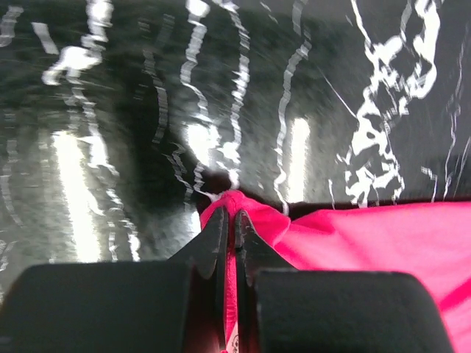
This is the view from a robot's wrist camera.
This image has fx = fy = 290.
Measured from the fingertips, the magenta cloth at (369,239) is 4.5 in away.
